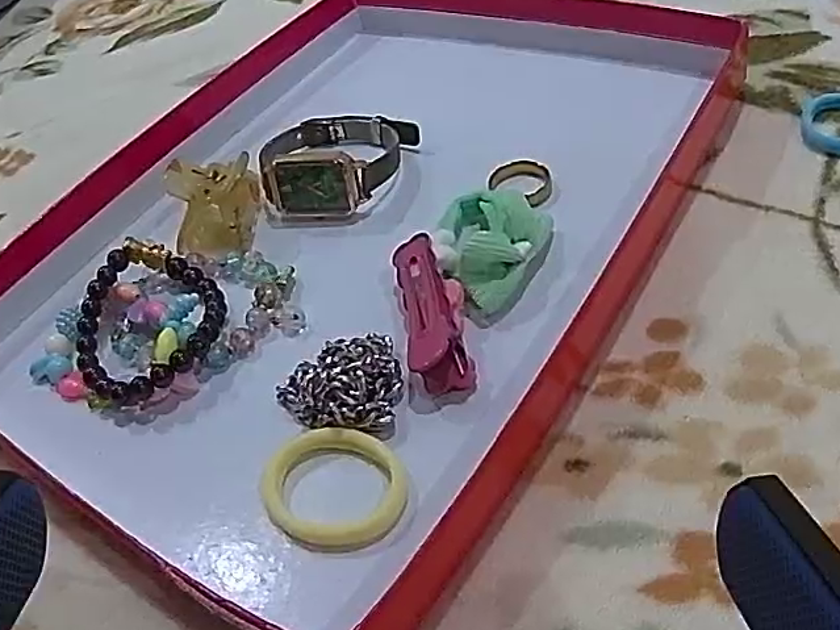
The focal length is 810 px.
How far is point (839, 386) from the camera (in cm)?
17.9
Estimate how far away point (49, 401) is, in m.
0.253
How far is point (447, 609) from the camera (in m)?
0.164
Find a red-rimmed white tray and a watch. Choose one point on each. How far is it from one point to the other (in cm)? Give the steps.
Red-rimmed white tray: at (610, 92), depth ≈ 31.3 cm
Watch: at (310, 180), depth ≈ 29.0 cm
Offset across the image ≈ 12.4 cm
Depth offset = 31.3 - 29.0 = 2.3 cm
Distance = sqrt(offset across the image^2 + depth offset^2) = sqrt(12.4^2 + 2.3^2) = 12.6 cm
